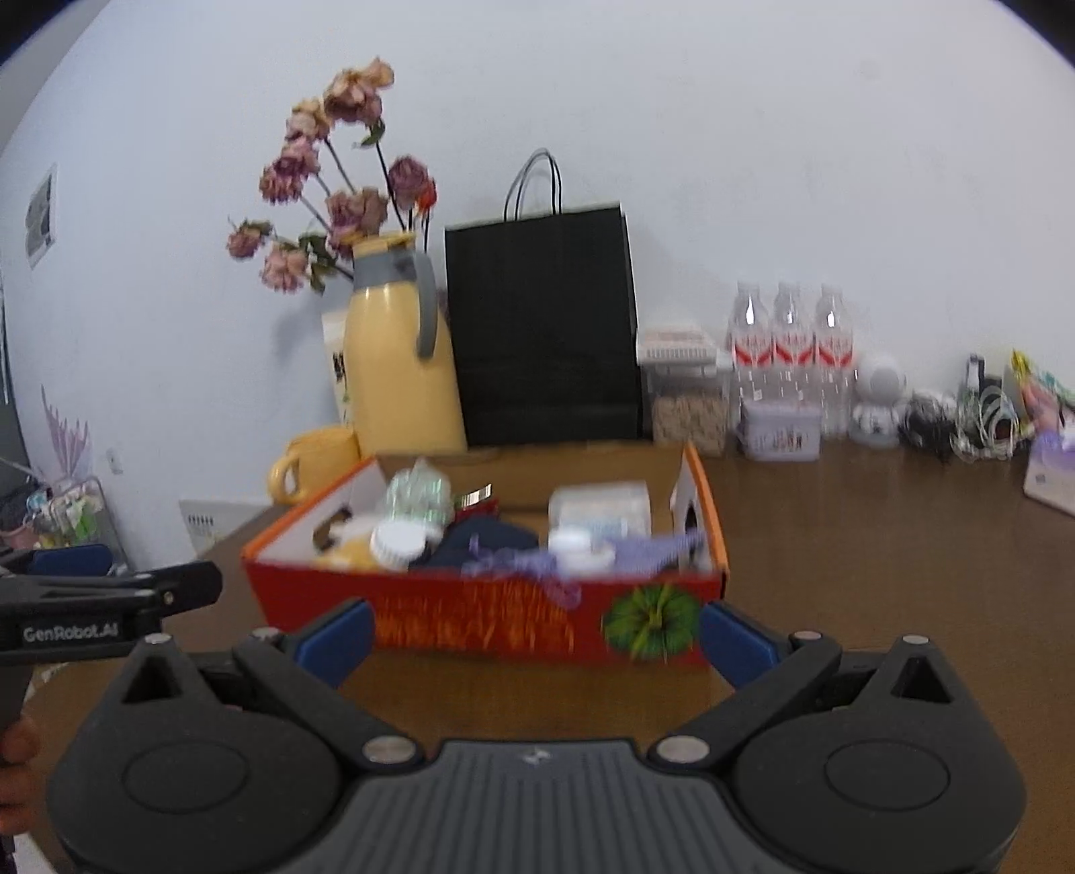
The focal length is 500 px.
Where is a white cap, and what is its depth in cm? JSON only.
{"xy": [397, 541], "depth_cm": 34.8}
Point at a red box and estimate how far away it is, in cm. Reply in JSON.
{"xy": [512, 617], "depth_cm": 28.4}
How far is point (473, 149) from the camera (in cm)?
65.6
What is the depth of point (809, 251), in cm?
59.4
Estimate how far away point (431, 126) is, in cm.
65.1
